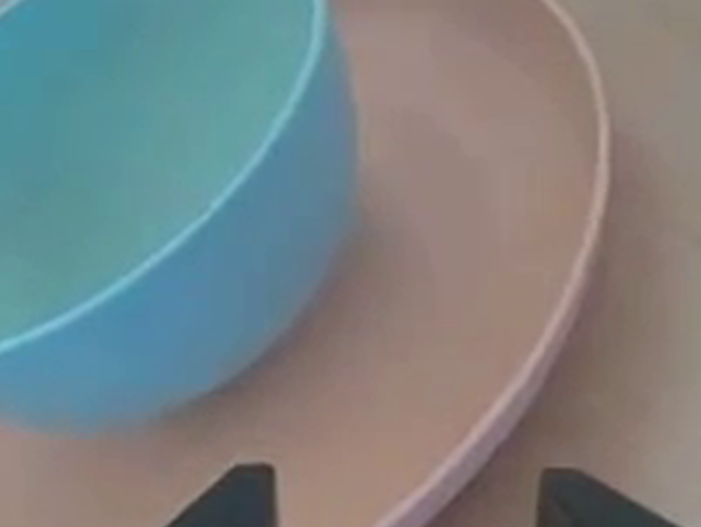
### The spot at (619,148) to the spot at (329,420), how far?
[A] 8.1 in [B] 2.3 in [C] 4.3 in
[C]

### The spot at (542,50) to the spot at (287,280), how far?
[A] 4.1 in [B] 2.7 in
[A]

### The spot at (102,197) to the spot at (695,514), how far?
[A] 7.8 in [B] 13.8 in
[A]

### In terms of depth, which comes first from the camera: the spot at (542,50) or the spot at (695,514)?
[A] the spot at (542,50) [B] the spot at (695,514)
[B]

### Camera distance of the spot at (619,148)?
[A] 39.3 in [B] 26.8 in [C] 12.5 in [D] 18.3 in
[C]

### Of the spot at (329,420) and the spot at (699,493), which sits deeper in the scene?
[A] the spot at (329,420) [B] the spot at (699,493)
[A]

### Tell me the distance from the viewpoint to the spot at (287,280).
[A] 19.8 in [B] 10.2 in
[B]

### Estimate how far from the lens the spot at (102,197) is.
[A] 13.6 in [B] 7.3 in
[A]

